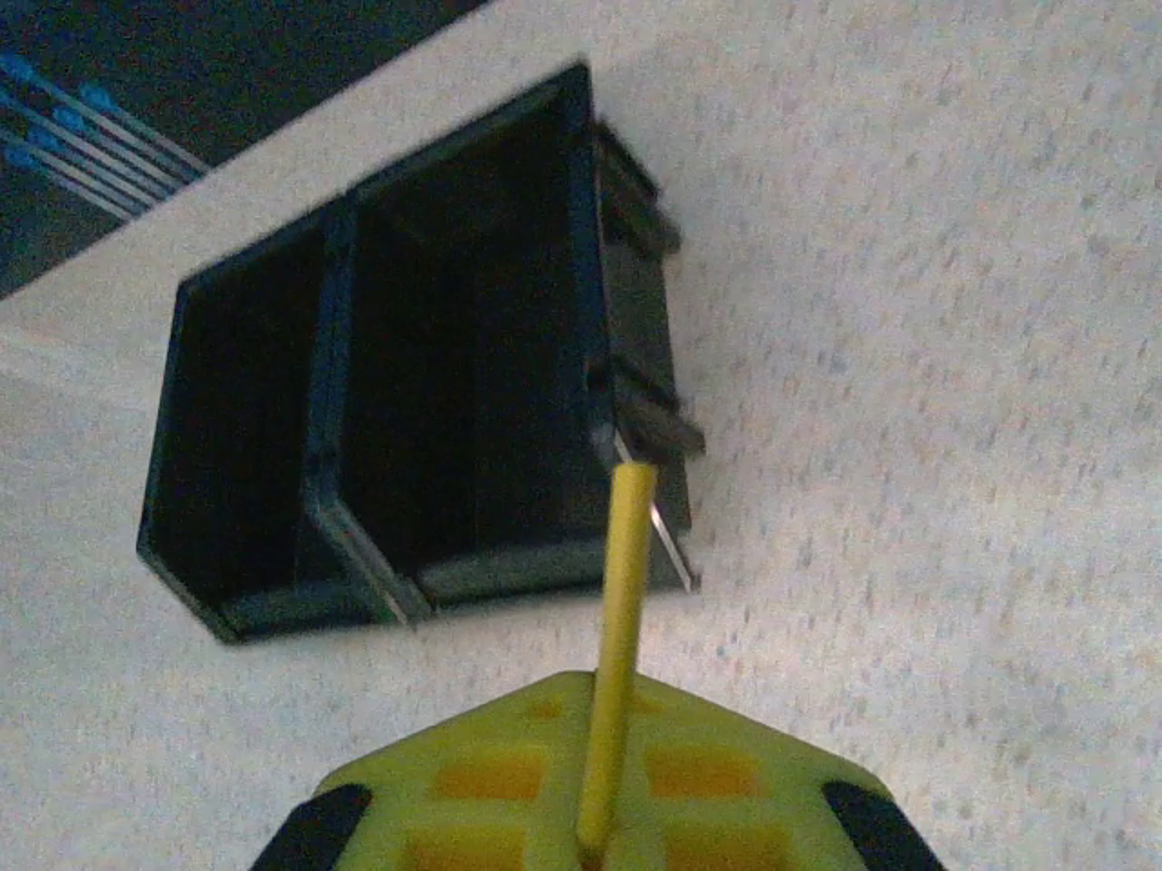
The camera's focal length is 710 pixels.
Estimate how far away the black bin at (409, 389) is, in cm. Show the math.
Physical size ≈ 18.0 cm
Edges: (380, 170), (434, 612)
Size in pixels = √((434 − 380)² + (612 − 170)²) = 445 px
Distance from the camera = focal length × physical size / size in pixels = 710 × 18.0 / 445 = 28.7 cm
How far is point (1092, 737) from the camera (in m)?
0.19
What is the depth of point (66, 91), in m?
0.48
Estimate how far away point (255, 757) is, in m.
0.35
